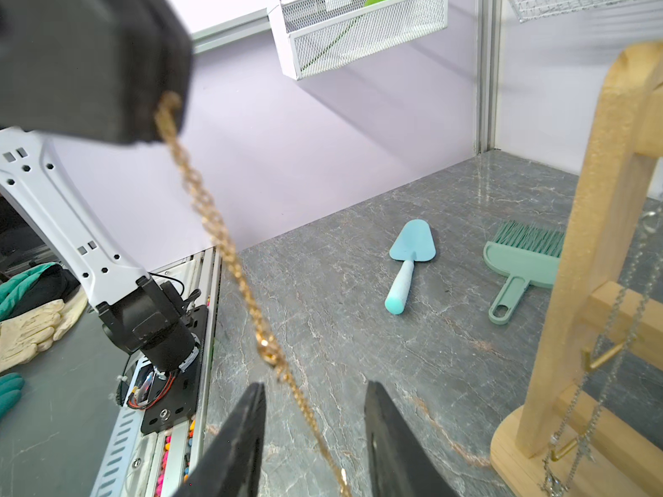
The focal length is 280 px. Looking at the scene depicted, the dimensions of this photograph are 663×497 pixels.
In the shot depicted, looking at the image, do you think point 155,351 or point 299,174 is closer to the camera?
point 155,351

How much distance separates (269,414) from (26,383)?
0.497 meters

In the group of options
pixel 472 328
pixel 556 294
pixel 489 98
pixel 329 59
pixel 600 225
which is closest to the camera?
pixel 600 225

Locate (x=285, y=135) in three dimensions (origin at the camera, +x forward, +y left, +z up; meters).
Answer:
(0.609, 0.102, 0.233)

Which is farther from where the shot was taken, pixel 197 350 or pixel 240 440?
pixel 197 350

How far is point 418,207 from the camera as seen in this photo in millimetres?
599

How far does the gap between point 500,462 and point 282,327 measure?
290mm

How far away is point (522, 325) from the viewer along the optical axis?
348mm

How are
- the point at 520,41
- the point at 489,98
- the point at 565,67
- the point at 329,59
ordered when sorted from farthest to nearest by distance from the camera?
the point at 489,98
the point at 520,41
the point at 565,67
the point at 329,59

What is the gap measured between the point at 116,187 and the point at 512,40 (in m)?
0.883

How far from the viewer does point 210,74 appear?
1.699ft

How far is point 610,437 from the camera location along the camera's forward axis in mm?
182

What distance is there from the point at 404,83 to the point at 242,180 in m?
0.413

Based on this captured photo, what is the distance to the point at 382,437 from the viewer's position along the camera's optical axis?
0.080 m

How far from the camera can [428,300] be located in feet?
1.344

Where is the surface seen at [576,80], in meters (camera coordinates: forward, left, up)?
(0.527, -0.433, 0.279)

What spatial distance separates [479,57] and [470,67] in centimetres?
2.6

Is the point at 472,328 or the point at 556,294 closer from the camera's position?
the point at 556,294

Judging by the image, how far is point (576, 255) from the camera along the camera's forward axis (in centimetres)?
14.3

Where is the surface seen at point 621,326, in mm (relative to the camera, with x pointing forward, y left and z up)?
(146, -138, -34)

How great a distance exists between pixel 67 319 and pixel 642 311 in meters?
0.853

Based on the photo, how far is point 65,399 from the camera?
1.397 feet

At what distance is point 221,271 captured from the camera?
0.599 meters
